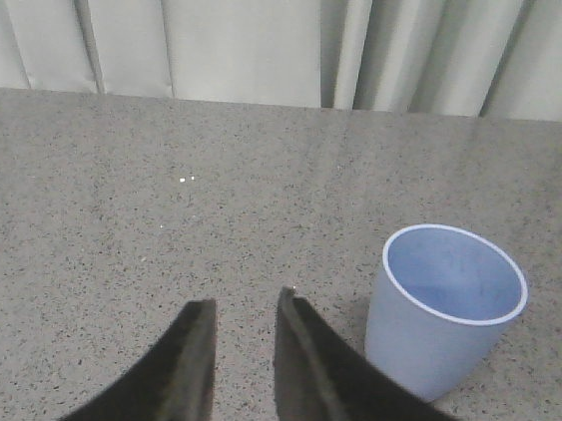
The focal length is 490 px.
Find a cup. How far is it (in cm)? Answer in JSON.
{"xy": [449, 289], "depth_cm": 32.8}
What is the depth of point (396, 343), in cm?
28.6
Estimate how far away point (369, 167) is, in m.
0.545
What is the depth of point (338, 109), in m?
0.646
